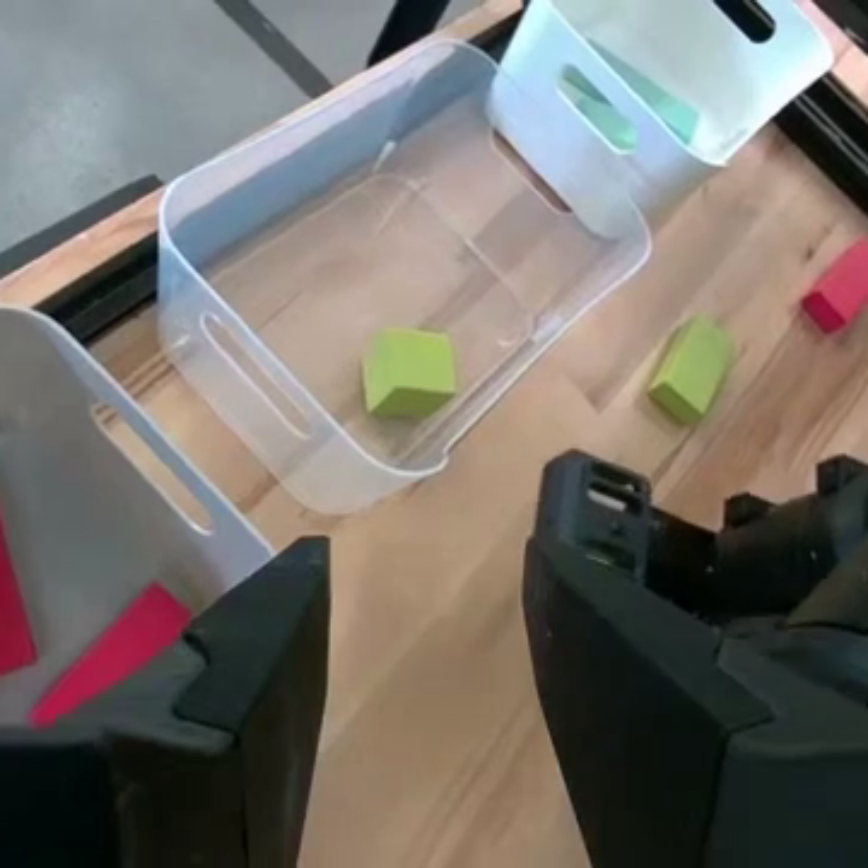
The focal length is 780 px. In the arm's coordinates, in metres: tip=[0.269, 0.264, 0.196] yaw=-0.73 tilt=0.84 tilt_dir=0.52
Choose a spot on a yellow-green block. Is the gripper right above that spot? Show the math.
Yellow-green block: pixel (408, 374)
Spot straight below the gripper: (212, 717)
Error right in the image ≈ 0.066 m
Error up in the image ≈ 0.137 m
Image right, in the arm's axes = (cos(yaw), sin(yaw)) = (cos(-0.73), sin(-0.73)) = (0.745, -0.667)
Image up, in the arm's axes = (-sin(yaw), cos(yaw)) = (0.667, 0.745)
Move = error right × image right + error up × image up = 0.066 × (0.745, -0.667) + 0.137 × (0.667, 0.745) = (0.141, 0.058) m
Target = tip + move = (0.269, 0.264) + (0.141, 0.058) = (0.410, 0.322) m
Length of the move = √(0.141² + 0.058²) = 0.152 m
Lined up (within 0.02 m)? 0.152 ≥ 0.02, so no
